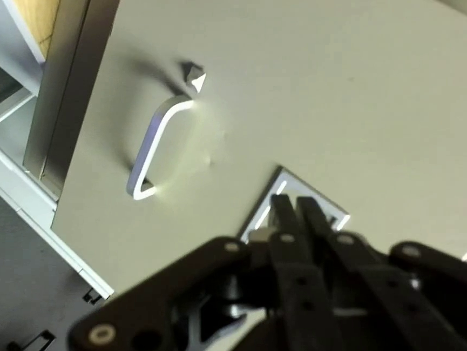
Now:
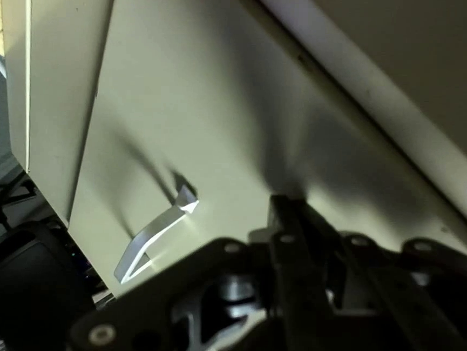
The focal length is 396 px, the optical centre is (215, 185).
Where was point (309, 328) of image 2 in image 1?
on the gripper
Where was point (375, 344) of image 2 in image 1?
on the gripper
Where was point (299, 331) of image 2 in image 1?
on the gripper
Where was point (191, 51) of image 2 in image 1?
out of view
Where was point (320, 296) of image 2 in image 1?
on the gripper
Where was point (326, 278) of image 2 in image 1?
on the gripper
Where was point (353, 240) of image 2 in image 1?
on the gripper
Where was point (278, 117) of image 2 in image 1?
out of view
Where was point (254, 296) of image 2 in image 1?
on the gripper
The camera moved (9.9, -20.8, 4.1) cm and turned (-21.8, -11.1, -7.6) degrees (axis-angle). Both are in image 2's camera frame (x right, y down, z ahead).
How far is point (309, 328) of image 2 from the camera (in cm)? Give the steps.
In image 1: it moves with the camera, so can't triangulate
Estimated depth ~ 7.9 cm
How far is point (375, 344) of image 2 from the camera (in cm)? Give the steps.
In image 1: it moves with the camera, so can't triangulate
Estimated depth ~ 8.6 cm
